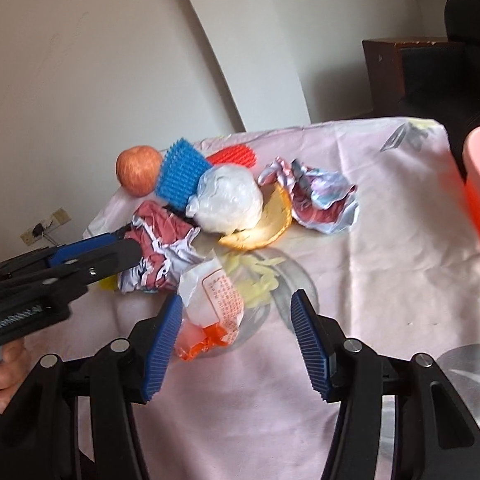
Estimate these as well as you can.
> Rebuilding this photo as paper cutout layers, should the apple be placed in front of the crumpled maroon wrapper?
no
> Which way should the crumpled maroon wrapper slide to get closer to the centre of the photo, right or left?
right
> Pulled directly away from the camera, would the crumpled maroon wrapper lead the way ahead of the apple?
no
